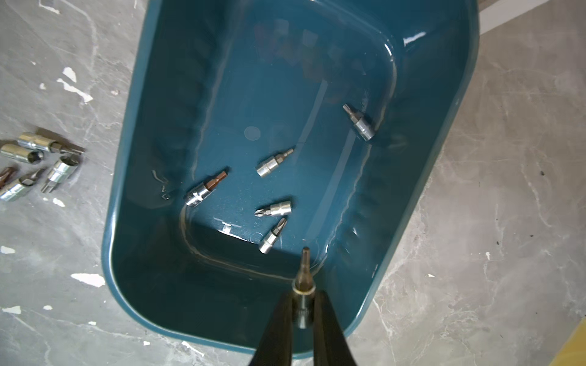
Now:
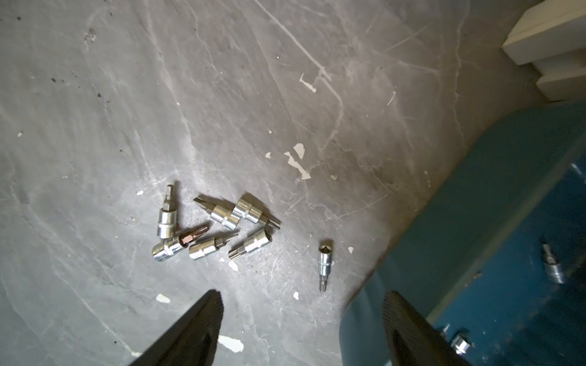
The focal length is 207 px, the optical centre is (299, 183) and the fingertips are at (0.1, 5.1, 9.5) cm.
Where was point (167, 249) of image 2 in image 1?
out of view
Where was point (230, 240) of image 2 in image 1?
[40, 177]
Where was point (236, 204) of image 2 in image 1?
[18, 137]
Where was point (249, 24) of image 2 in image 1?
out of view
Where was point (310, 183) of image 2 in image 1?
[95, 104]
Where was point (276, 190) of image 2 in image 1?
[66, 118]
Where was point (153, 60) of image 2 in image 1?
out of view
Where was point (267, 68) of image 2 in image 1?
out of view
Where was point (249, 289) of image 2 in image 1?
[84, 222]
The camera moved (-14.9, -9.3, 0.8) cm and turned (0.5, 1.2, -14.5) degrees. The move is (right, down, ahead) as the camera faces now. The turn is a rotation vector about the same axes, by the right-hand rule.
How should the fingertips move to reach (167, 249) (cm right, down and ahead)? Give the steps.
Match in image 1: out of view, so can't triangulate
Depth: about 14.0 cm
Right of the camera: about -9.0 cm
Down from the camera: about 4.2 cm
Offset = (right, down, depth) - fingertips = (-9.0, 4.2, 14.0) - (0.1, 5.1, 9.5) = (-9.1, -0.9, 4.5) cm
Between the fingers? no
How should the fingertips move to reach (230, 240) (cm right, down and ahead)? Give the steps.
Match in image 1: (40, 177)
Lens distortion: small
Without the rotation = (40, 177) rotated by (-0.5, -1.2, 14.5) degrees = (39, 112)
Parallax in x = 39 - 230 = -191 px
Pixels from centre = 39 - 299 = -260 px
Depth = (focal length * move right - pixels from centre * move ahead) / parallax = (207 * (-14.9) - (-260) * 0.8) / (-191) = (-3084.3 - (-208)) / (-191) = -2876.3 / (-191) = 15.1 cm
Right of the camera: about -5.0 cm
Down from the camera: about 3.9 cm
Offset = (right, down, depth) - fingertips = (-5.0, 3.9, 15.1) - (0.1, 5.1, 9.5) = (-5.1, -1.2, 5.6) cm
Between the fingers? no
